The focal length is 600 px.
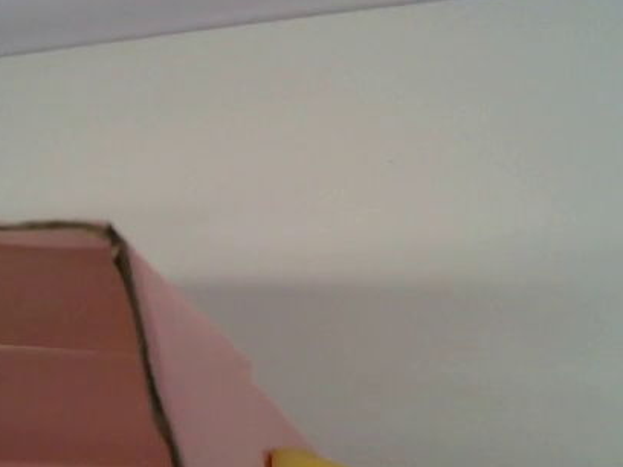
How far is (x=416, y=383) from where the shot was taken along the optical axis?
0.675ft

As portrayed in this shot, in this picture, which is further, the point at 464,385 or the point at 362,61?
the point at 362,61

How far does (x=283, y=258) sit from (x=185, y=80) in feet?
0.616

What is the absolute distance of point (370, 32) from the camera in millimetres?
394

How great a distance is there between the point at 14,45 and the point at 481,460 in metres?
0.517

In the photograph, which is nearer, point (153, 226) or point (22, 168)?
point (153, 226)

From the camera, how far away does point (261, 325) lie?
23.4cm

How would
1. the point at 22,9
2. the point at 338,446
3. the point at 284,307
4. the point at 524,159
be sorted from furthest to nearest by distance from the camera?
the point at 22,9 → the point at 524,159 → the point at 284,307 → the point at 338,446

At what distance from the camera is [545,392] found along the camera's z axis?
197 millimetres

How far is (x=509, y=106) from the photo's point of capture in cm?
31.3

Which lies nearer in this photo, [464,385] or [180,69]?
[464,385]

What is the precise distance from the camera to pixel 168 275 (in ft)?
0.858

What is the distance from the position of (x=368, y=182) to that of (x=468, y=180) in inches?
1.75

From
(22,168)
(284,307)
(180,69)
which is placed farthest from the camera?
(180,69)

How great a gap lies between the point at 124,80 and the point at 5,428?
0.298 metres

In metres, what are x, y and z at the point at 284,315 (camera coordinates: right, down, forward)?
(-0.011, 0.032, 0.236)

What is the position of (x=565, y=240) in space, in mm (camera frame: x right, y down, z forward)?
(99, 3, 242)

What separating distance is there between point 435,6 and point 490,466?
0.313m

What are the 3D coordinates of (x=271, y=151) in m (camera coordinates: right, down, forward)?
(-0.022, -0.043, 0.318)

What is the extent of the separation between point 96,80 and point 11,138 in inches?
2.92

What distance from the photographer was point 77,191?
1.048ft

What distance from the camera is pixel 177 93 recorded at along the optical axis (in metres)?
0.379

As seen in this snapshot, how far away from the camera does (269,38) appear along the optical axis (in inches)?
16.30
